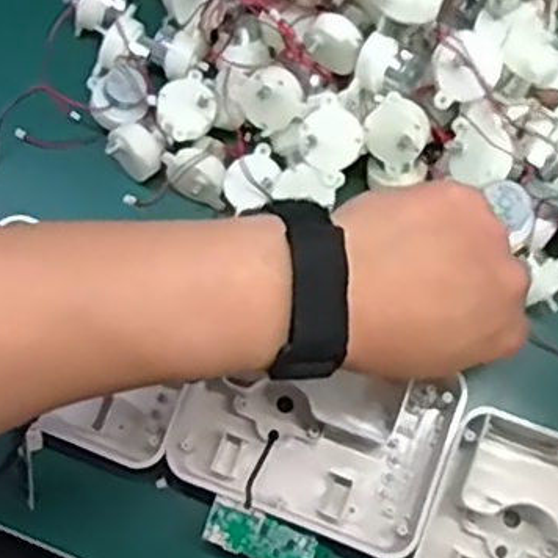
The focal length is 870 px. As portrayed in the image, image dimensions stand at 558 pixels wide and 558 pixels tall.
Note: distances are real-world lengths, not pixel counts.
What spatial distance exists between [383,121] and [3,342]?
0.24m

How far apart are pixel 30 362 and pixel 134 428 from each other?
0.18m

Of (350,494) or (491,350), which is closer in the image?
(491,350)

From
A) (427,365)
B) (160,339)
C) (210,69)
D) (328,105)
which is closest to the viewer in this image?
(160,339)

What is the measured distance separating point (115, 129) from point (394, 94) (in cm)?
15.5

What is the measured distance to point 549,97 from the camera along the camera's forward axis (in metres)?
0.45

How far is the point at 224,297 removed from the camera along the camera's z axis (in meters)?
0.31

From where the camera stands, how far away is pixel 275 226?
0.32 m

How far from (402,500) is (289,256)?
0.19m

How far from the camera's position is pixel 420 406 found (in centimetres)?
45.7

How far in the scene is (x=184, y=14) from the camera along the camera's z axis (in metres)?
0.48

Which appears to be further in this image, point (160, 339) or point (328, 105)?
point (328, 105)

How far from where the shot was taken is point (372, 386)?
0.46 metres

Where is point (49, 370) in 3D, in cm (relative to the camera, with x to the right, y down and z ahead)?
(-7.8, 3.1, 29.6)

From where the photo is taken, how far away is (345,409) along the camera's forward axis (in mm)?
456

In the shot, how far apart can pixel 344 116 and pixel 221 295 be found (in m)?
0.17

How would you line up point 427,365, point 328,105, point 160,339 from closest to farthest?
point 160,339 < point 427,365 < point 328,105

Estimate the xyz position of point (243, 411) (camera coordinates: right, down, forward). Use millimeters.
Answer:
(-19, 70, 458)

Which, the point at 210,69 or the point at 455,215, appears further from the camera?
the point at 210,69

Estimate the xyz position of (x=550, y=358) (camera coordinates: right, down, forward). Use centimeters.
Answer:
(14.7, 4.3, 47.6)

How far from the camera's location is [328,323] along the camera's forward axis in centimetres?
32.1

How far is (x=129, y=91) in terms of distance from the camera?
1.565ft
